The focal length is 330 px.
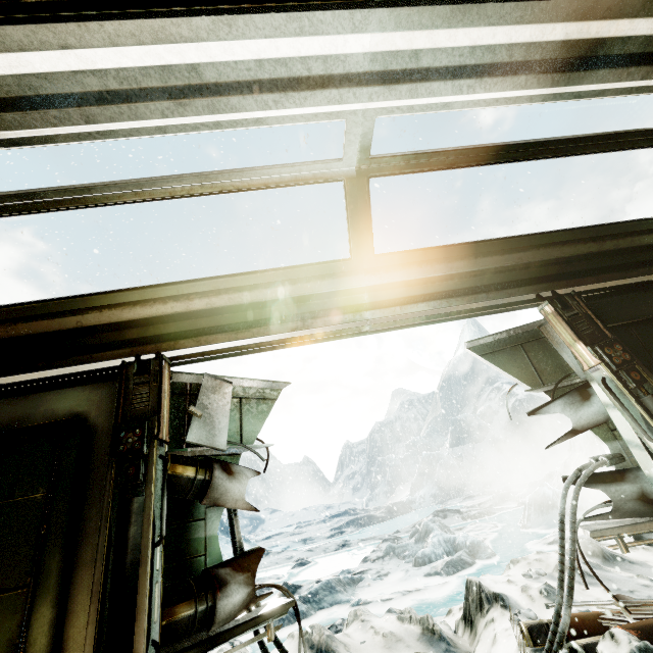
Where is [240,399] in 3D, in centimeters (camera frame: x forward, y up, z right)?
(325, -73, -86)

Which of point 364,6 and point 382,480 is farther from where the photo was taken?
point 382,480

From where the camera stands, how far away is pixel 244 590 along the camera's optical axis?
2.38 m

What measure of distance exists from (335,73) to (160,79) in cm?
95

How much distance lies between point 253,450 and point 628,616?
386 cm

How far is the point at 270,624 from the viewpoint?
2420 mm

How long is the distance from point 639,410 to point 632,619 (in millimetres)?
2298

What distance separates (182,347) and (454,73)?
105 inches

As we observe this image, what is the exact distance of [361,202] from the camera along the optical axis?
2.52 meters

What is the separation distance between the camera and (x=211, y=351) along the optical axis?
2.65m

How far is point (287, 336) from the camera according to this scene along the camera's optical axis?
2.71 metres

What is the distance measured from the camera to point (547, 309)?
283cm

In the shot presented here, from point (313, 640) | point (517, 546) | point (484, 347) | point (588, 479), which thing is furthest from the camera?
point (517, 546)

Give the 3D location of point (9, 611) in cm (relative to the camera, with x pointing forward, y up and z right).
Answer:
(189, -165, -183)

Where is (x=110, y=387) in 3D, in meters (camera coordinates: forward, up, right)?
(2.51, -0.47, -1.66)

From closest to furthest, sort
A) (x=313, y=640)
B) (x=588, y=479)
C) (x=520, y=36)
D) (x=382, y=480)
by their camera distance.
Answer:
(x=520, y=36) → (x=588, y=479) → (x=313, y=640) → (x=382, y=480)

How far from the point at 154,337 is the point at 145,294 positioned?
340 millimetres

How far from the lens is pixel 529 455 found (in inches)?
1556

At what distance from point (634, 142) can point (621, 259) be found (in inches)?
38.4

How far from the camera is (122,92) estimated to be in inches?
69.2

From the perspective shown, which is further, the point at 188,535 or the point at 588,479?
the point at 588,479

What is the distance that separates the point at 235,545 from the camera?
2.64 meters

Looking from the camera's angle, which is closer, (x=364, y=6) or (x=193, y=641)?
(x=364, y=6)
